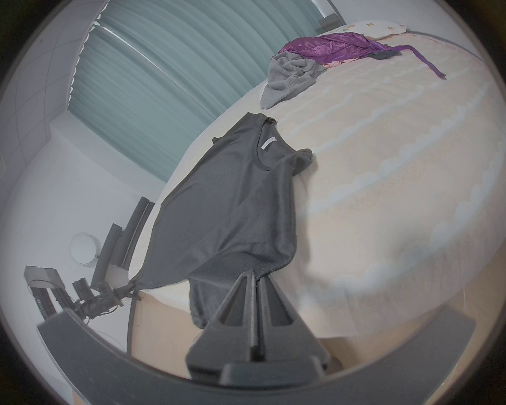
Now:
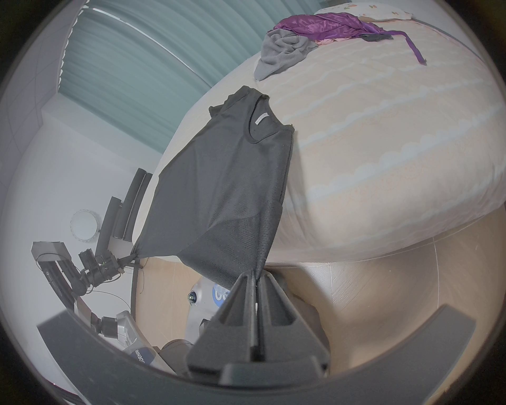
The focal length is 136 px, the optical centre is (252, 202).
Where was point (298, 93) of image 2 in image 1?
[321, 119]
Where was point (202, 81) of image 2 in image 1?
[206, 113]
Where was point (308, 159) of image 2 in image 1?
[361, 217]
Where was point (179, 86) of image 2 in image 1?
[184, 117]
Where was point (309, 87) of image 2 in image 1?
[332, 112]
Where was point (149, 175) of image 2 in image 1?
[152, 204]
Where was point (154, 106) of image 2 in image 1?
[159, 136]
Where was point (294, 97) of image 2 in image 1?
[316, 125]
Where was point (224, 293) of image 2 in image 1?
hidden
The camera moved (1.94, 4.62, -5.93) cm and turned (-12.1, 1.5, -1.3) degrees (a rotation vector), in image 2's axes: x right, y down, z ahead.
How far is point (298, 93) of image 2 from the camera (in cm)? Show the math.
Match in image 1: (321, 119)
Lens distortion: too large to triangulate
Depth ≈ 21.8 cm
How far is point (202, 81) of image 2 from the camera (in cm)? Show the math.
Match in image 1: (206, 113)
Lens distortion: too large to triangulate
Depth ≈ 121.6 cm
